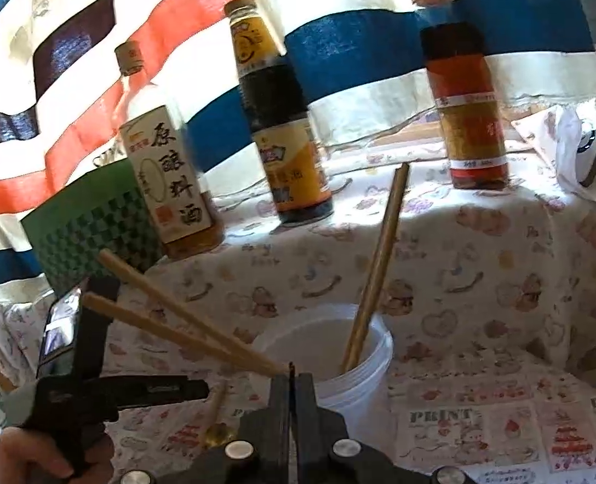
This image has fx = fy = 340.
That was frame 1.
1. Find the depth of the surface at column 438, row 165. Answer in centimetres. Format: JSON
{"result_cm": 35.0}
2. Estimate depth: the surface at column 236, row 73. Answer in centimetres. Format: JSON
{"result_cm": 29.8}
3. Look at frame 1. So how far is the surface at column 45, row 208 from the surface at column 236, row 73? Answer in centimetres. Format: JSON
{"result_cm": 26.8}
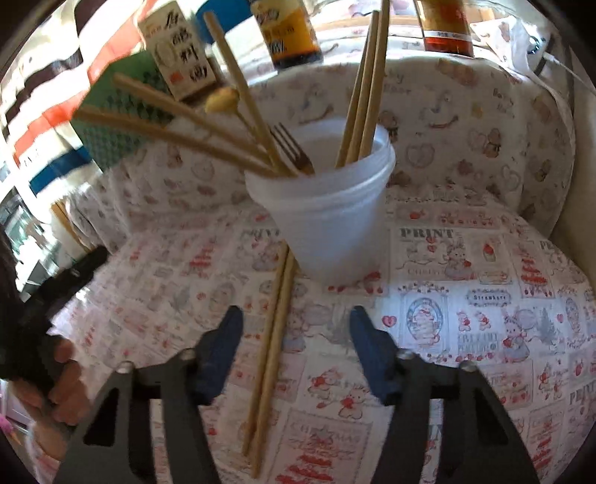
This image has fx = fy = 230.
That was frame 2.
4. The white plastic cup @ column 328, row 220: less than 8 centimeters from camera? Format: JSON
{"result": false}
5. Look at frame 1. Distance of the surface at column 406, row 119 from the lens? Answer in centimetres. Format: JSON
{"result_cm": 26.4}
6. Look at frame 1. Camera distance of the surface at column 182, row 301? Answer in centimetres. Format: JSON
{"result_cm": 34.6}
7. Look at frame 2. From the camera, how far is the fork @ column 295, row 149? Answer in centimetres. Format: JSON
{"result_cm": 14.2}
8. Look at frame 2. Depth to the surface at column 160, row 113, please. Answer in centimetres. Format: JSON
{"result_cm": 22.3}
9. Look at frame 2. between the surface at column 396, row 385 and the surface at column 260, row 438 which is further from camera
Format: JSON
{"result": "surface at column 260, row 438"}
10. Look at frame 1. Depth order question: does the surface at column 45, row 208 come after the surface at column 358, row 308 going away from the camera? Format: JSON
{"result": true}
